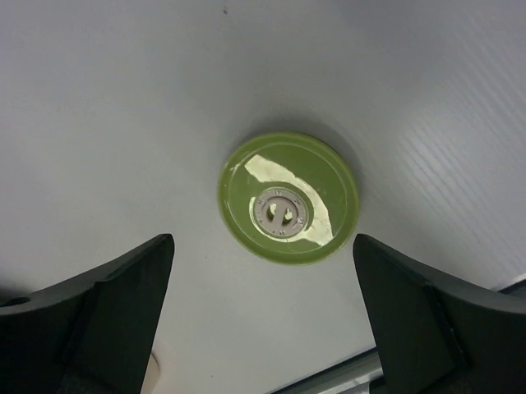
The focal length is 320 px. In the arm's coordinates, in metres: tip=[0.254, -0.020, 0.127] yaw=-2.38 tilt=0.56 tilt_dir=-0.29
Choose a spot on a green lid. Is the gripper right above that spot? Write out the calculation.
Green lid: at (288, 193)
Spot straight below the gripper: (306, 172)
Error right in the image ≈ -0.015 m
Error up in the image ≈ -0.019 m
Image right, in the arm's axes = (cos(yaw), sin(yaw)) = (cos(-2.38), sin(-2.38)) = (-0.724, -0.690)
Image up, in the arm's axes = (-sin(yaw), cos(yaw)) = (0.690, -0.724)
Move = error right · image right + error up · image up = -0.015 · (-0.724, -0.690) + (-0.019) · (0.690, -0.724) = (-0.002, 0.024) m
Goal = tip + move = (0.254, -0.020) + (-0.002, 0.024) = (0.252, 0.004) m
Length of the move = √((-0.002)² + 0.024²) = 0.024 m
Lined up (within 0.02 m)? 0.024 ≥ 0.02, so no
